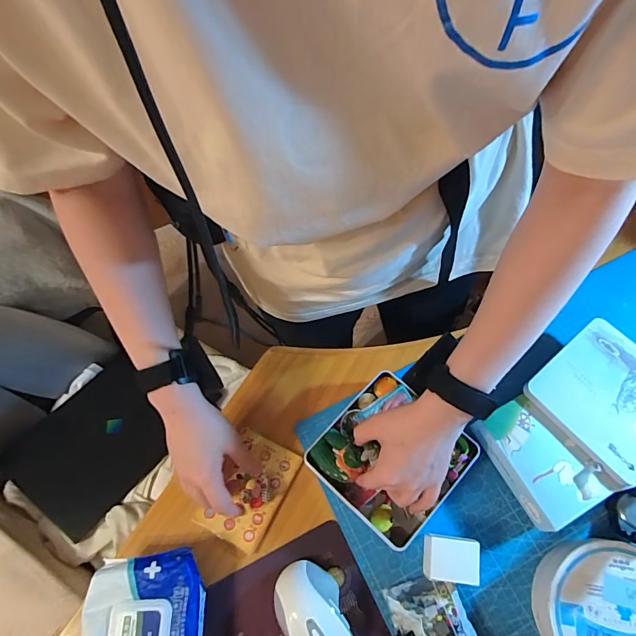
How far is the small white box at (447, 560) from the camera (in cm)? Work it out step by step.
Edges: (422, 560), (480, 560)
Real size ≈ 6.2 cm
Apparent size = 480 - 422 = 58 px
Focal length ≈ 400 px
Distance = focal length * real size / apparent size = 400 * 6.2 / 58 = 42.8 cm
